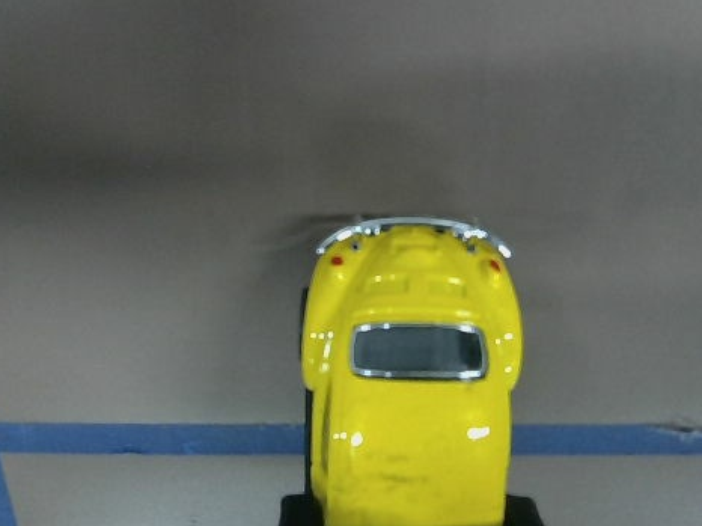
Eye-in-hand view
- Give the depth of the point at [597, 350] relative to the camera. (in millimeters) Roughly is fine. Spell it out.
- One hundred seventy-nine millimetres.
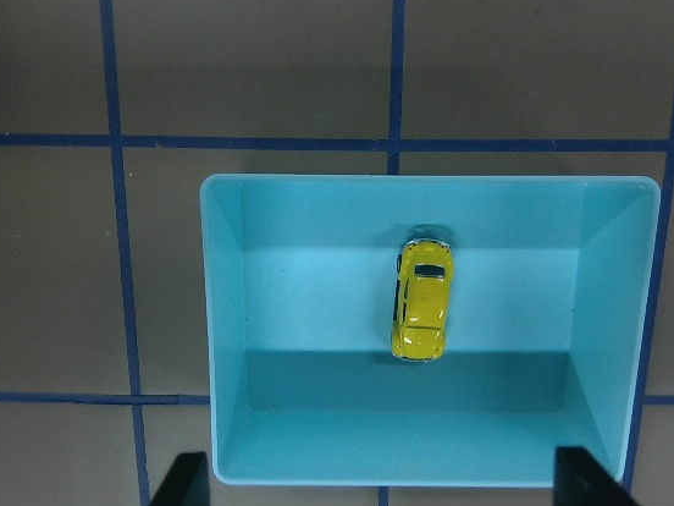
- Give the depth of the point at [647, 325] relative to the camera. (in millimeters) Roughly is fine. Spell it out.
- Five hundred fifteen millimetres.
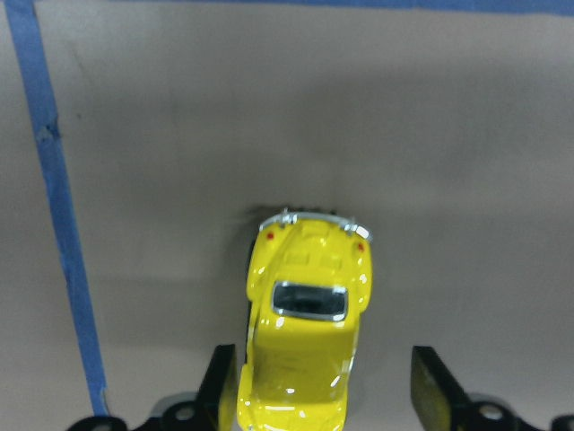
- Give the depth of the point at [227, 292] relative to the camera. (in millimeters) Roughly is fine. Spell it out.
- Two hundred six millimetres.
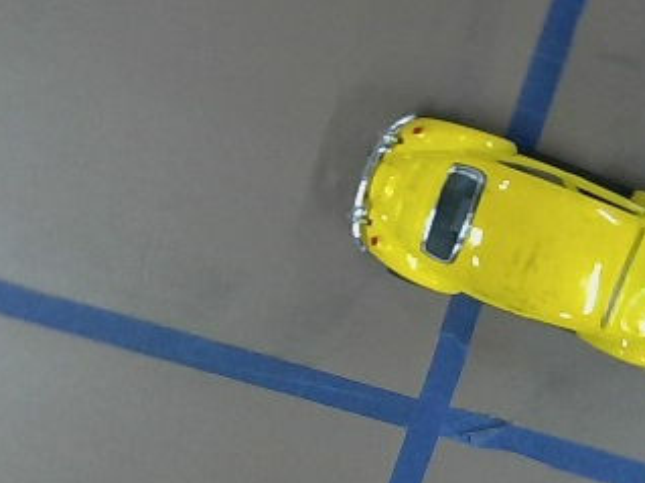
- Give the depth of the point at [311, 61] relative to the camera. (in millimeters) Roughly is fine. Spell it out.
- Two hundred sixty-eight millimetres.
